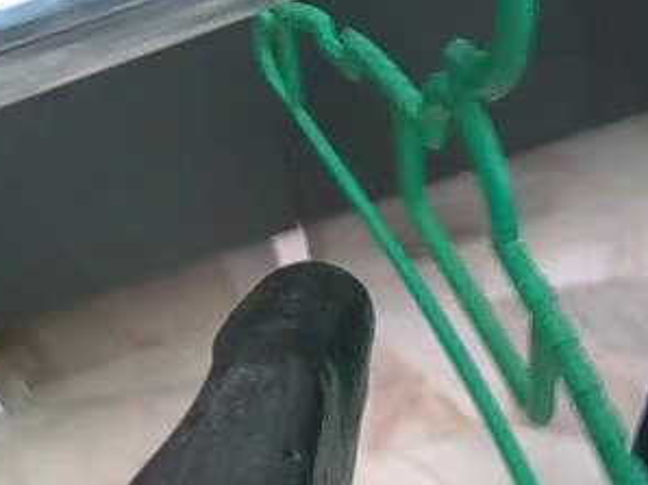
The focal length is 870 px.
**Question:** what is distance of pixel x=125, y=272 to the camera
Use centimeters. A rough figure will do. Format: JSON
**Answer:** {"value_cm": 89}

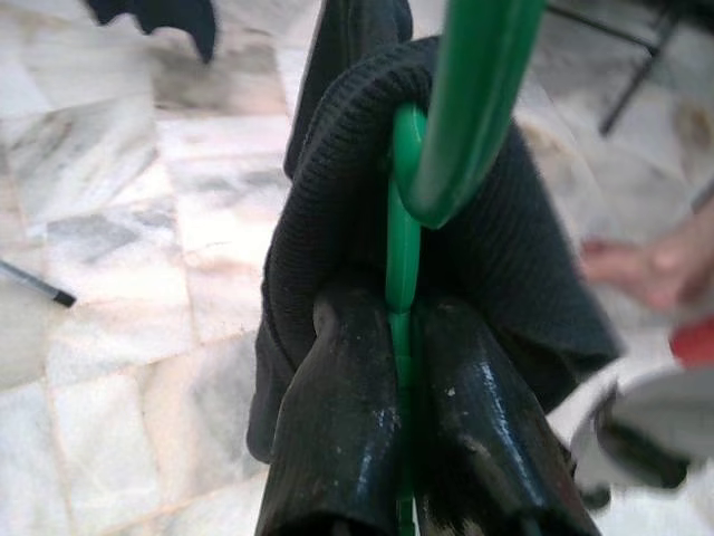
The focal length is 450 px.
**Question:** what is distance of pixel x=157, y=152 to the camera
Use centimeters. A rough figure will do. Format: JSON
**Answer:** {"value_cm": 99}

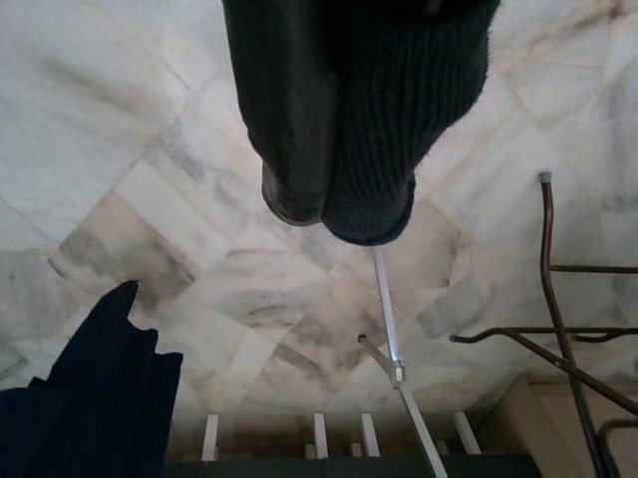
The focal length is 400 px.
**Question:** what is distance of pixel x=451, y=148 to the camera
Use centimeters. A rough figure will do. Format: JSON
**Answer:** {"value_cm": 90}

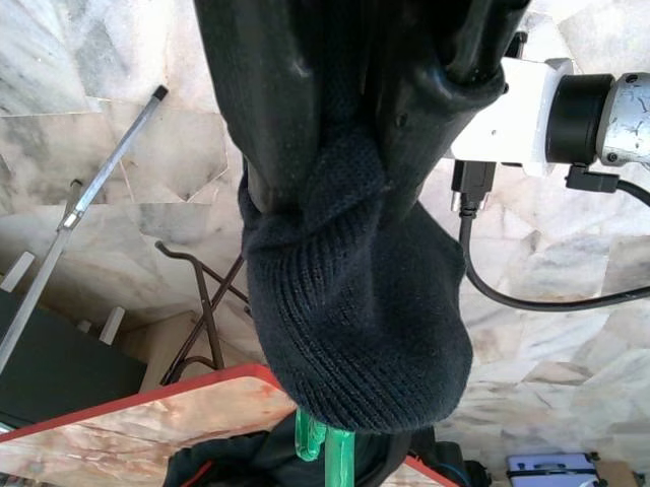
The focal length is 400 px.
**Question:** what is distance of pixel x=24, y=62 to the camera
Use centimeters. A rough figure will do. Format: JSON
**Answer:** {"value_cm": 93}

